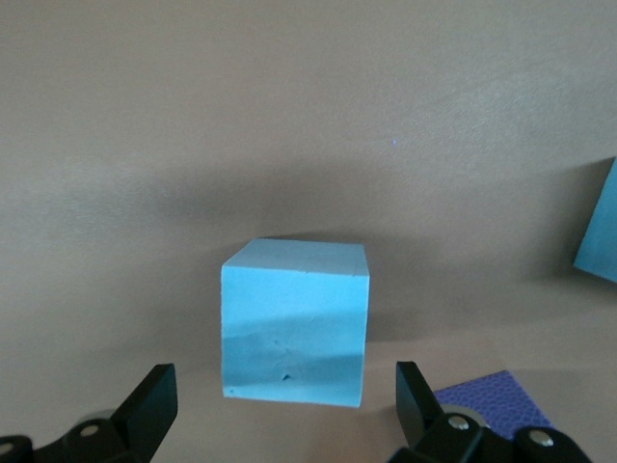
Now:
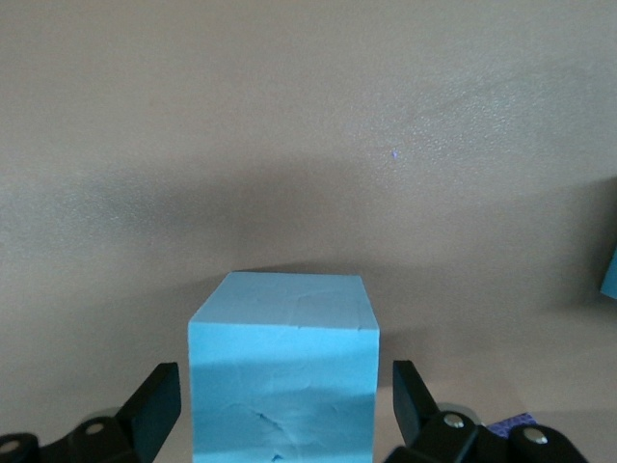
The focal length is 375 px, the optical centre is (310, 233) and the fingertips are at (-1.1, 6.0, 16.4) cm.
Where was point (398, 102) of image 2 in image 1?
[398, 98]
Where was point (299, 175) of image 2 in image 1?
[313, 158]
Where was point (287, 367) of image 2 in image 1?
[297, 304]
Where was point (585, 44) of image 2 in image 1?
[561, 49]
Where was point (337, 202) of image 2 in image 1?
[345, 181]
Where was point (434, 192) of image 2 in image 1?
[427, 175]
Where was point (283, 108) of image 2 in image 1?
[301, 102]
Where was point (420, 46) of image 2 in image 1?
[417, 51]
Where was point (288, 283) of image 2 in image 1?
[302, 247]
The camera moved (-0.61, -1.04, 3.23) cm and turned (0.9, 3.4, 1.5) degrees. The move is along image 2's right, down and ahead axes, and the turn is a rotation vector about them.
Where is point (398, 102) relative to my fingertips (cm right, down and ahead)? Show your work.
Match in image 1: (398, 98)
Lens distortion: small
Corrected for the turn = (398, 98) rotated by (-0.9, -3.4, -1.5) degrees = (371, 104)
Shift in x = 371 - 398 = -27 px
Pixels from centre = 371 - 310 = 61 px
Depth = (focal length * move right - pixels from centre * move ahead) / shift = (375 * (-0.61) - 61 * 3.23) / (-27) = (-228.75 - 197.03) / (-27) = -425.78 / (-27) = 15.8 cm
Right of the camera = (x - centre x) * depth / focal length = (398 - 310) * 15.8 / 375 = 3.7 cm
Down from the camera = (y - centre y) * depth / focal length = (102 - 233) * 15.8 / 375 = -5.5 cm
From the fingertips = (right, down, depth) - fingertips = (3.7, -5.5, 15.8) - (-1.1, 6.0, 16.4) = (4.8, -11.5, -0.6) cm
Between the fingers? no
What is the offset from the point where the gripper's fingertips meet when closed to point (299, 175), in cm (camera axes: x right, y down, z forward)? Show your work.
Match in image 1: (313, 158)
Lens distortion: small
Corrected for the turn = (313, 158) rotated by (-0.9, -3.4, -1.5) degrees = (289, 164)
Shift in y = 164 - 175 = -11 px
Pixels from centre = 164 - 233 = -69 px
Depth = (focal length * move down - pixels from centre * move ahead) / shift = (375 * (-1.04) - (-69) * 3.23) / (-11) = (-390 - (-222.87)) / (-11) = -167.13 / (-11) = 15.2 cm
Right of the camera = (x - centre x) * depth / focal length = (299 - 310) * 15.2 / 375 = -0.4 cm
Down from the camera = (y - centre y) * depth / focal length = (175 - 233) * 15.2 / 375 = -2.4 cm
From the fingertips = (right, down, depth) - fingertips = (-0.4, -2.4, 15.2) - (-1.1, 6.0, 16.4) = (0.7, -8.4, -1.2) cm
Between the fingers? no
